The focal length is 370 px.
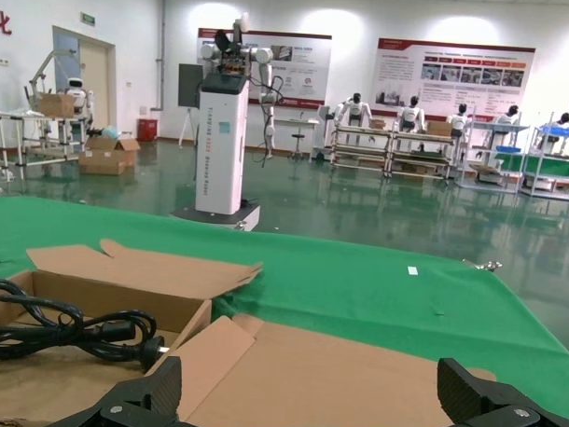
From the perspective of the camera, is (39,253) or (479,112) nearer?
(39,253)

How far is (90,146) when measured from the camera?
16.041 ft

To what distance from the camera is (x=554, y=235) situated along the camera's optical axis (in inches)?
147.91

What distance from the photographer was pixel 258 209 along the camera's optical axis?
296.7 centimetres

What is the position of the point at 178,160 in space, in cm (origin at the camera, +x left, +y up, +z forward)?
(172.5, 85.9, 594.3)

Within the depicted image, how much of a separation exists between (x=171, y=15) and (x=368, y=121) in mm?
4145

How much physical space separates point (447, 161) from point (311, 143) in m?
2.346

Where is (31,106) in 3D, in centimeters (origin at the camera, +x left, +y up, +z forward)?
(334.7, 141.3, 475.5)

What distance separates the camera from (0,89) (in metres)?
4.548

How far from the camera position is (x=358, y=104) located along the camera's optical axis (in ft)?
20.665

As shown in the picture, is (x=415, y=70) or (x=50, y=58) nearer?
(x=50, y=58)

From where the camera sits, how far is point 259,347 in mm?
417

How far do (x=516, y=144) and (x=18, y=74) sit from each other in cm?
735.0

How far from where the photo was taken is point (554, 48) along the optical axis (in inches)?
234.21

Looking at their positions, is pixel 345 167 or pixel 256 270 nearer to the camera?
pixel 256 270

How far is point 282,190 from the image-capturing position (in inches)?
177.53

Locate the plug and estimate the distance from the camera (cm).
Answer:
[131, 347], 38.0 cm

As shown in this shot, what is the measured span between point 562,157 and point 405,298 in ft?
18.990
